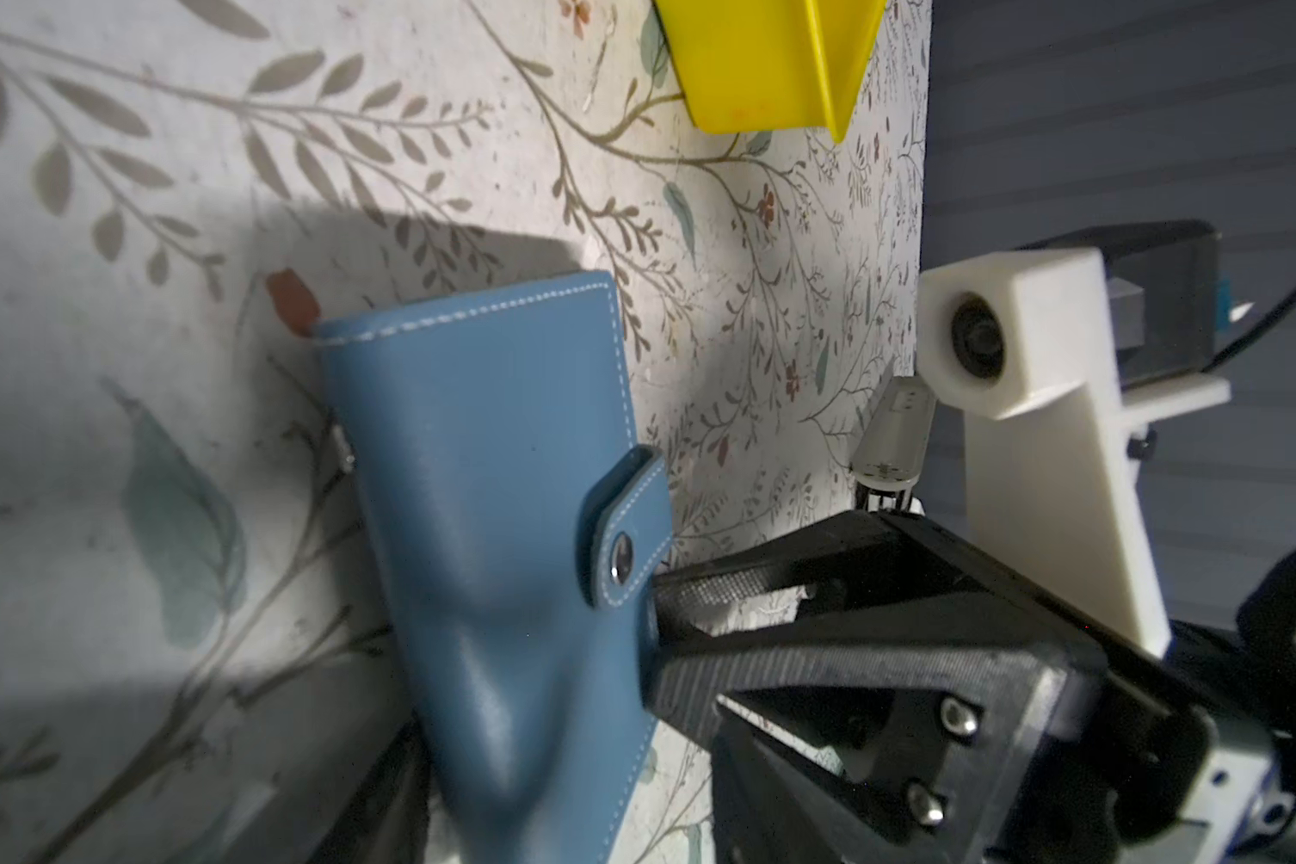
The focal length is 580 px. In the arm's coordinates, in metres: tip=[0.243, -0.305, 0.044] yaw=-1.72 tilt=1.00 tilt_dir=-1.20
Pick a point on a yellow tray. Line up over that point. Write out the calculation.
Yellow tray: pixel (772, 27)
Going straight down, the gripper lands at: (546, 745)
Gap right in the image ~ 0.066 m
Gap up in the image ~ 0.136 m
Image right, in the arm's axes = (cos(yaw), sin(yaw)) = (cos(-1.72), sin(-1.72)) = (-0.149, -0.989)
Image up, in the arm's axes = (-sin(yaw), cos(yaw)) = (0.989, -0.149)
Move = gap right * image right + gap up * image up = 0.066 * (-0.149, -0.989) + 0.136 * (0.989, -0.149) = (0.125, -0.086) m
New position = tip + move = (0.243, -0.305) + (0.125, -0.086) = (0.368, -0.391) m
Distance to move = sqrt(0.125**2 + (-0.086)**2) = 0.152 m
Lined up before moving (within 0.02 m)? 0.152 >= 0.02, so no
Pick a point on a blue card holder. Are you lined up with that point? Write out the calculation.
Blue card holder: pixel (479, 392)
Going straight down, the gripper lands at: (546, 745)
Gap right in the image ~ -0.015 m
Gap up in the image ~ 0.055 m
Image right, in the arm's axes = (cos(yaw), sin(yaw)) = (cos(-1.72), sin(-1.72)) = (-0.149, -0.989)
Image up, in the arm's axes = (-sin(yaw), cos(yaw)) = (0.989, -0.149)
Move = gap right * image right + gap up * image up = -0.015 * (-0.149, -0.989) + 0.055 * (0.989, -0.149) = (0.057, 0.007) m
New position = tip + move = (0.243, -0.305) + (0.057, 0.007) = (0.300, -0.298) m
Distance to move = sqrt(0.057**2 + 0.007**2) = 0.057 m
Lined up (within 0.02 m)? 0.057 >= 0.02, so no
